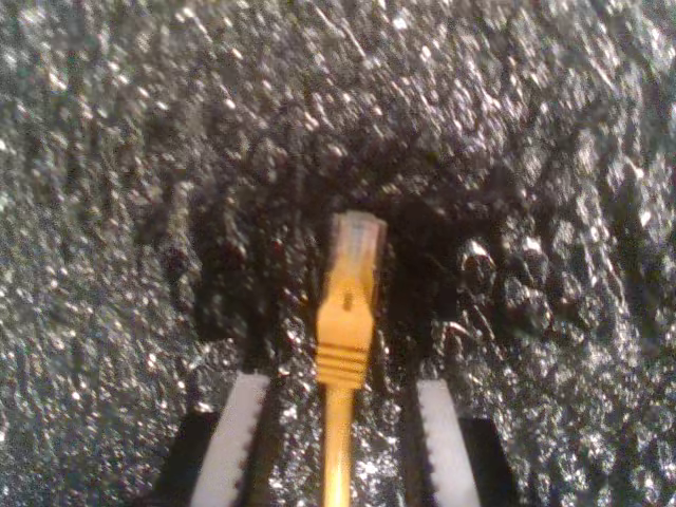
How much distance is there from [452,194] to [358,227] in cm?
2.3

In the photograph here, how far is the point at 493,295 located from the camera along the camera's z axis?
0.153m

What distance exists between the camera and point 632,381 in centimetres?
16.3

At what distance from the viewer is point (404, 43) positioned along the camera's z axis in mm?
136

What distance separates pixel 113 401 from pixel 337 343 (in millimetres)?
61

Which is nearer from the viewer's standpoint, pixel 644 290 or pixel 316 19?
pixel 316 19

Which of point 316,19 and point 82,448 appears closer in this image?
point 316,19

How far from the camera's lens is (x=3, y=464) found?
160mm

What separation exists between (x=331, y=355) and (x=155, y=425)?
5.4 centimetres

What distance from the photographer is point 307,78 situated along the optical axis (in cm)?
13.7

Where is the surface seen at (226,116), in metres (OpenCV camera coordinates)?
(-0.026, -0.029, 0.139)

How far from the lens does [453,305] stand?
154 mm

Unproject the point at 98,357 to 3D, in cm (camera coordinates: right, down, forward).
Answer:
(-5.8, 2.5, 15.3)

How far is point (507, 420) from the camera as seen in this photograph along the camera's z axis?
165mm

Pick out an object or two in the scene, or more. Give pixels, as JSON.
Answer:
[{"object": "cable", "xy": [343, 327]}]

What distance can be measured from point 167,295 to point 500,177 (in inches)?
3.17

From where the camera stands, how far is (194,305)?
15.1 centimetres
